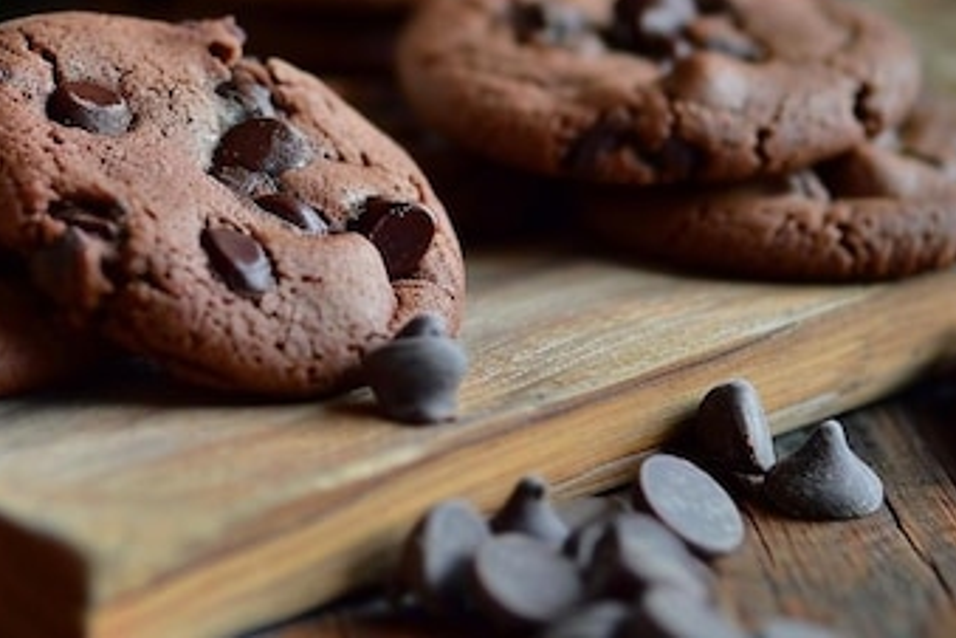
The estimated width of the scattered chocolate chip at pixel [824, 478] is 1.1 cm.
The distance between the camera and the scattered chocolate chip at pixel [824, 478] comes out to 39.9 cm.
